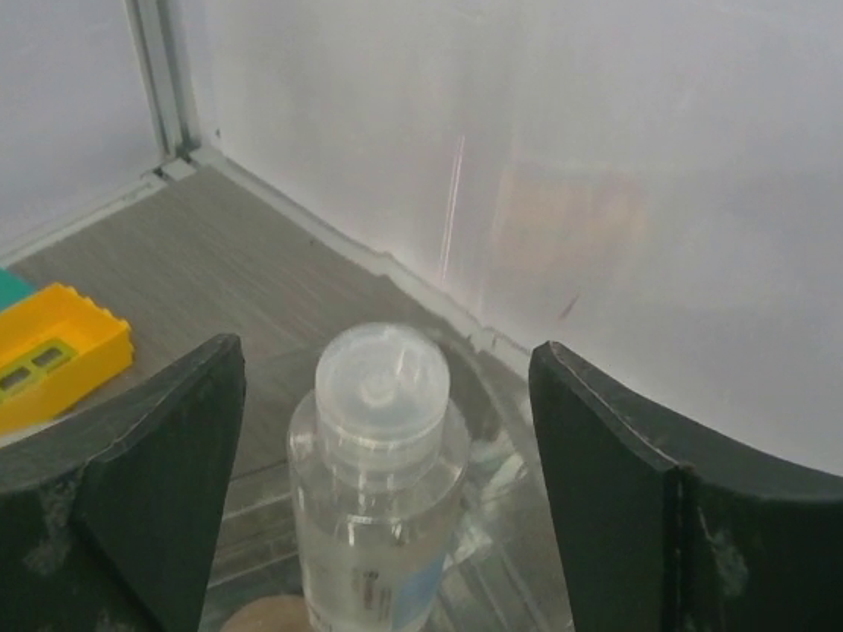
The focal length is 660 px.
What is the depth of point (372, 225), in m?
0.494
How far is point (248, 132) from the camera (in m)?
0.545
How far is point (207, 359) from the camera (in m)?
0.126
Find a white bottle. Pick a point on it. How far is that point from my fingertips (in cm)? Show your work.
Where the fingertips would meet: at (384, 355), depth ≈ 14.9 cm
White bottle: at (375, 426), depth ≈ 12.7 cm
Forward = object depth − fingertip depth = 12.7 − 14.9 = -2.2 cm
Right of the fingertips ≈ -0.1 cm
Down from the fingertips ≈ 1.1 cm
Straight-line distance = √(forward² + right² + down²) = √((-2.2)² + (-0.1)² + 1.1²) = 2.5 cm
